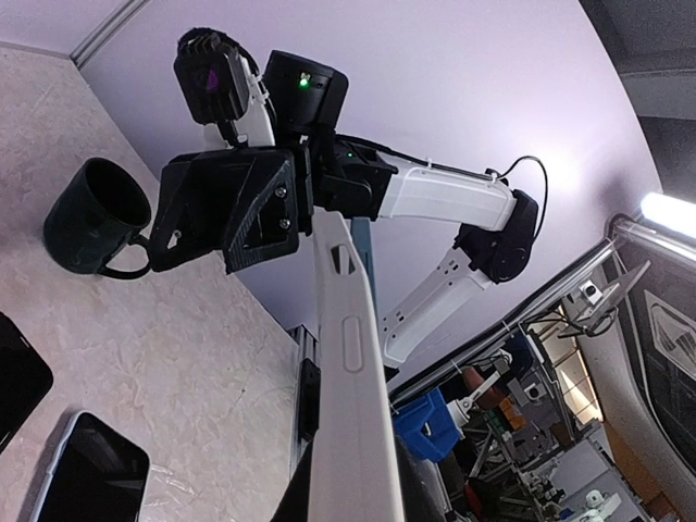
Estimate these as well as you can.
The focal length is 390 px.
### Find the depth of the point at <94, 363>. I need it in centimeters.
27.4

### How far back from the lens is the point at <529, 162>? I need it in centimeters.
71.5

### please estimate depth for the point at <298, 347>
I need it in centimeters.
71.0

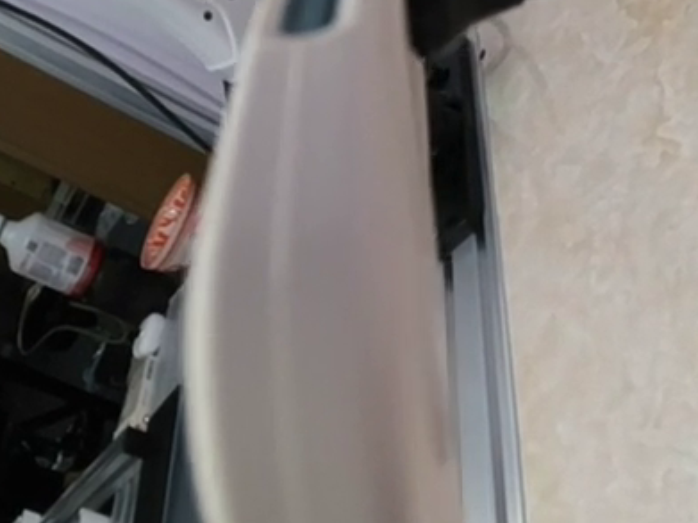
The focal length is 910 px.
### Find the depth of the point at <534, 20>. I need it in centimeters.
57.7

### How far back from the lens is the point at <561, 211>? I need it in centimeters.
46.2

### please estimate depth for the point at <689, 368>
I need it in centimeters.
34.2

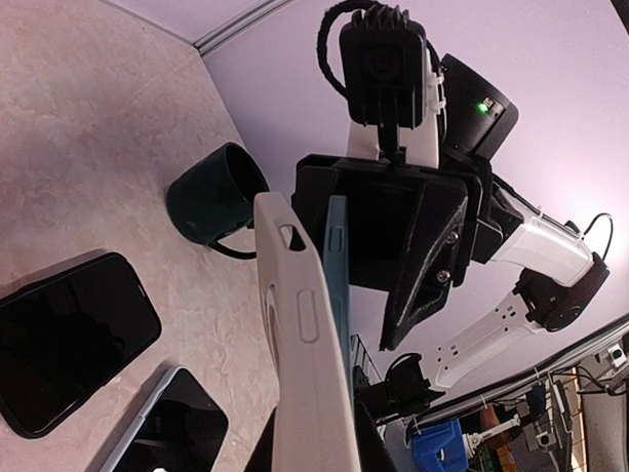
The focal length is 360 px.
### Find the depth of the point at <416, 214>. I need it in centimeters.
14.7

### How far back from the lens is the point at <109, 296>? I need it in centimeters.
22.9

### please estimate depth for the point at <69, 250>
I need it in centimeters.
22.0

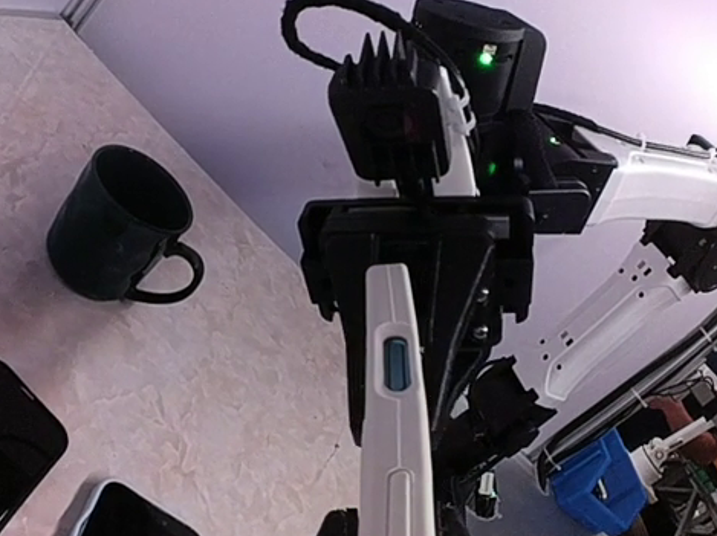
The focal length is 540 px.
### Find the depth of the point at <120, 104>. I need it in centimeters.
60.3

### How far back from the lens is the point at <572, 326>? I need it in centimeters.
56.1

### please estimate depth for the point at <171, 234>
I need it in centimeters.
35.9

